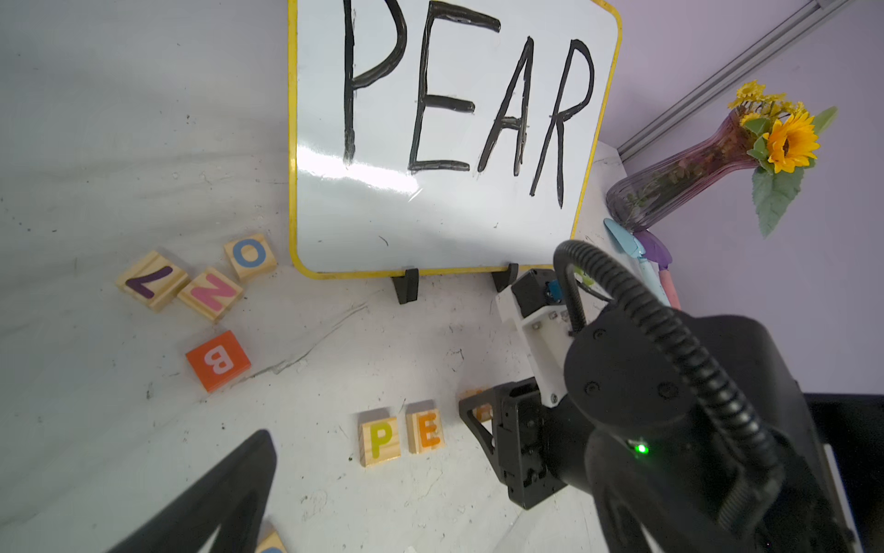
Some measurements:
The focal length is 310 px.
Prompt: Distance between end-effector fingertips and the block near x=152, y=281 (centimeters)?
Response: Roughly 23.7 centimeters.

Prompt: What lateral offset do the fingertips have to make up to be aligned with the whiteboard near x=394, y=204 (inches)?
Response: Probably 1.5 inches to the left.

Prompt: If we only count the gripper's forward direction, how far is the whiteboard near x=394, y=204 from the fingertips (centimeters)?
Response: Around 21.8 centimeters to go.

